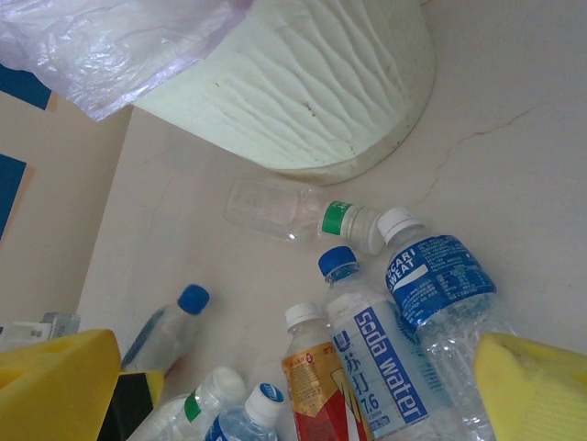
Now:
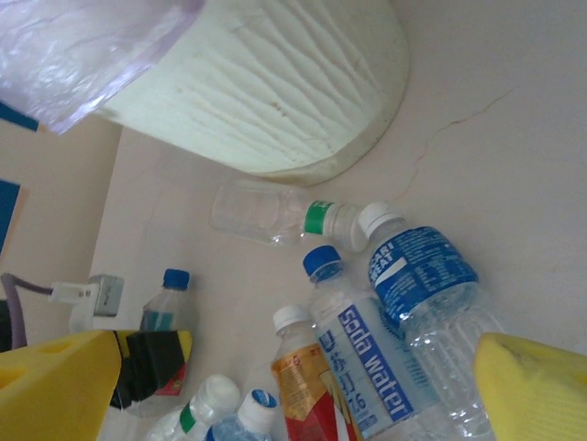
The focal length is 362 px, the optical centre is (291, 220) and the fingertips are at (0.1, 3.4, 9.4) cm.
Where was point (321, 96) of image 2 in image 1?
[351, 98]
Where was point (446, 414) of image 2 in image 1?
[459, 419]
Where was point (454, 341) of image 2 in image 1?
[472, 349]
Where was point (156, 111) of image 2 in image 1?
[189, 103]
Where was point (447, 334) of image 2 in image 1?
[465, 343]
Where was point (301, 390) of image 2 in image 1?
[313, 387]
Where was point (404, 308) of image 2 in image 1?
[422, 314]
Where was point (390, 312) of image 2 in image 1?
[407, 317]
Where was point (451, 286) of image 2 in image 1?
[472, 296]
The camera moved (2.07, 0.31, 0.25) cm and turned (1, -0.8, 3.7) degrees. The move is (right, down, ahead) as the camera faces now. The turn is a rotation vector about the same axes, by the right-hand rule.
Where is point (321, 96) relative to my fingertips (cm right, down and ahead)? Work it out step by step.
Same point in image 1: (351, 98)
Lens distortion: small
Without the rotation = (351, 98) rotated by (-1, 0.8, -3.7) degrees = (348, 101)
Disparity in x = 348 - 321 = 27 px
Pixels from centre = 348 - 291 = 57 px
Depth = (focal length * move right - pixels from centre * move ahead) / disparity = (362 * 2.07 - 57 * 0.25) / 27 = (749.34 - 14.25) / 27 = 735.09 / 27 = 27.2 cm
Right of the camera = (x - centre x) * depth / focal length = (321 - 291) * 27.2 / 362 = 2.3 cm
Down from the camera = (y - centre y) * depth / focal length = (96 - 220) * 27.2 / 362 = -9.3 cm
From the fingertips = (right, down, depth) - fingertips = (2.3, -9.3, 27.2) - (0.1, 3.4, 9.4) = (2.2, -12.7, 17.8) cm
Between the fingers? no
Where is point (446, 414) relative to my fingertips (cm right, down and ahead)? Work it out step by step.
Same point in image 1: (459, 419)
Lens distortion: small
Without the rotation = (459, 419) rotated by (-1, 0.8, -3.7) degrees = (480, 417)
Disparity in x = 480 - 446 = 34 px
Pixels from centre = 480 - 291 = 189 px
Depth = (focal length * move right - pixels from centre * move ahead) / disparity = (362 * 2.07 - 189 * 0.25) / 34 = (749.34 - 47.25) / 34 = 702.09 / 34 = 20.6 cm
Right of the camera ~ 8.9 cm
Down from the camera ~ 11.2 cm
From the fingertips = (right, down, depth) - fingertips = (8.9, 11.2, 20.6) - (0.1, 3.4, 9.4) = (8.8, 7.8, 11.2) cm
Between the fingers? no
